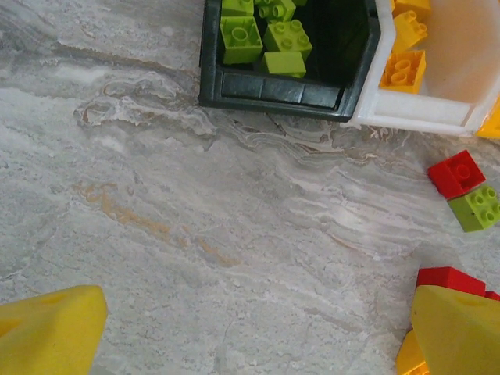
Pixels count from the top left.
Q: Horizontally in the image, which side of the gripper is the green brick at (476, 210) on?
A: right
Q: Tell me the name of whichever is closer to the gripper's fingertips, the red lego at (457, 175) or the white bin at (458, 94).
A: red lego
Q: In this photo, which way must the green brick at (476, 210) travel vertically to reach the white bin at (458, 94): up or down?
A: up
